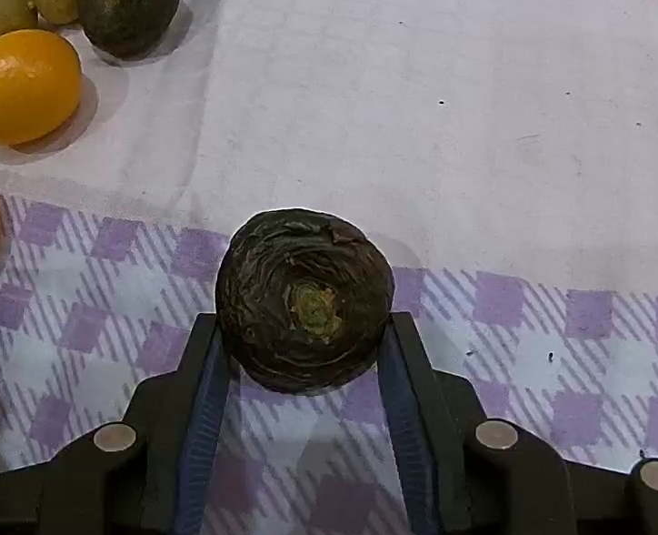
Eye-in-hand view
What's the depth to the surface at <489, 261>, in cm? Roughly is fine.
around 14 cm
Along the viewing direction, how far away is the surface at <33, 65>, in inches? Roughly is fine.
around 5 in
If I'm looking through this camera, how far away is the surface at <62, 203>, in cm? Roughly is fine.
around 15 cm
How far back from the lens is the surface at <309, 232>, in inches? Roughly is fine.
around 4 in
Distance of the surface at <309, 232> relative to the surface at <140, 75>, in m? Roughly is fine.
around 0.09 m
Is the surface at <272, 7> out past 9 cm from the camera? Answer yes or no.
yes
